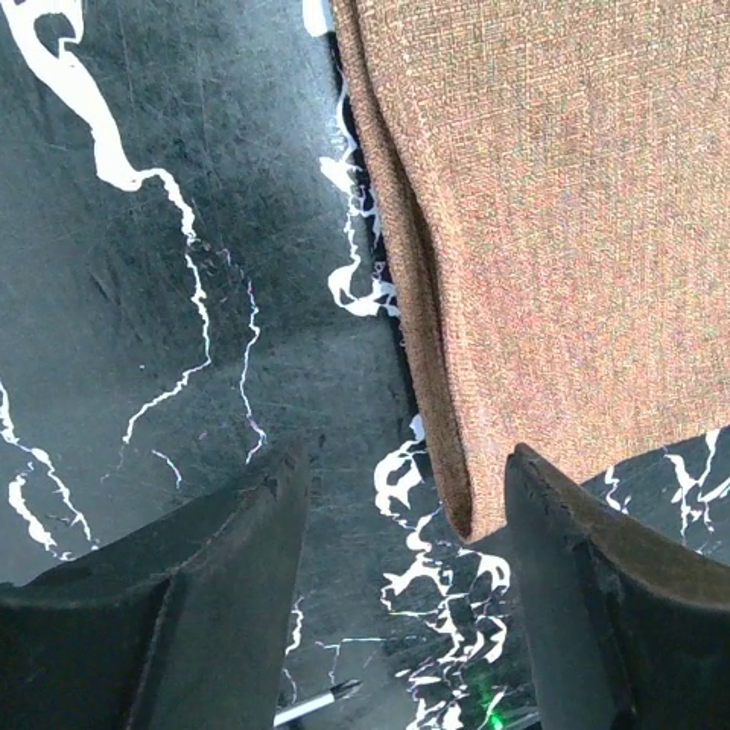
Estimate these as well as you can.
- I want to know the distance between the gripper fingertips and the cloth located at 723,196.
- 12.6 centimetres
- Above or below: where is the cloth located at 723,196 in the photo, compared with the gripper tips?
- above
